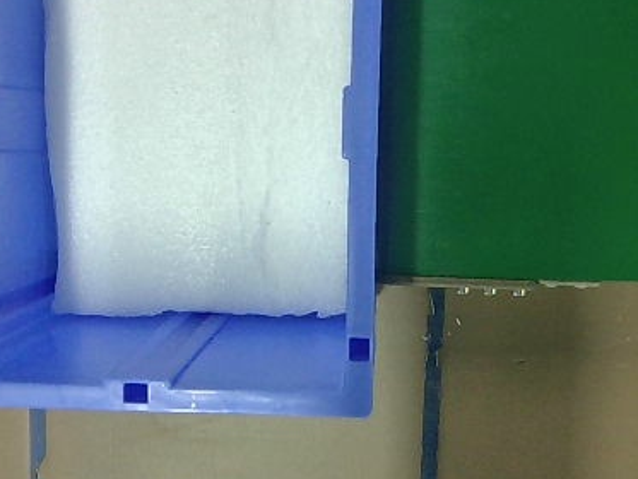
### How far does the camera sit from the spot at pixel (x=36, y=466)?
That's 19.8 in.

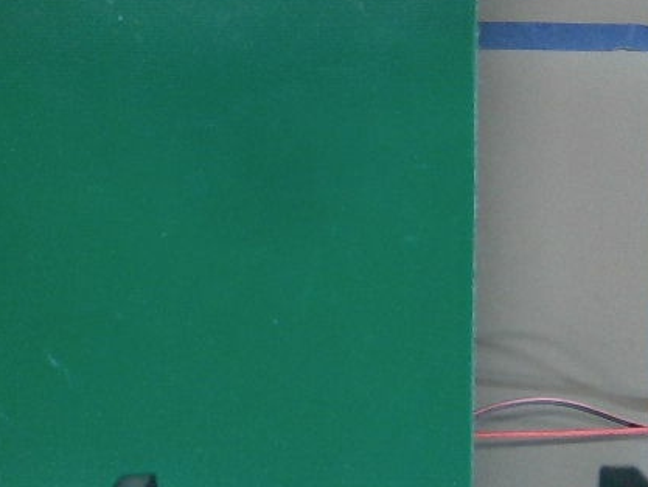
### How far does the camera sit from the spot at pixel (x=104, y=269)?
That's 7.4 in.

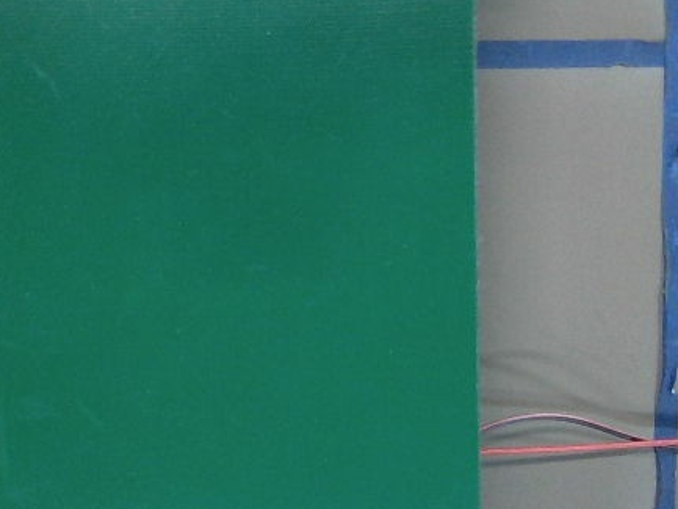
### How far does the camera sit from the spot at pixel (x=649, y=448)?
That's 11.5 in.

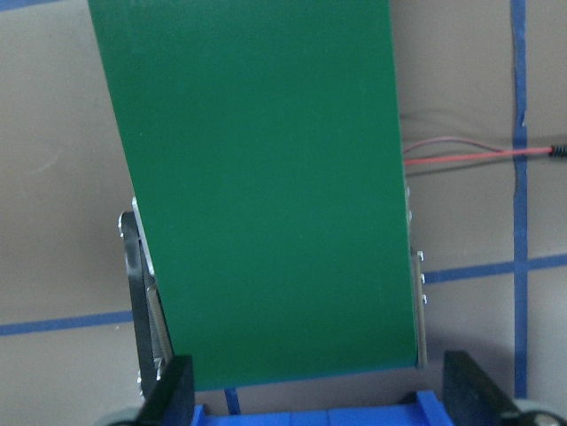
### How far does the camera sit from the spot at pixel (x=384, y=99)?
That's 8.3 in.

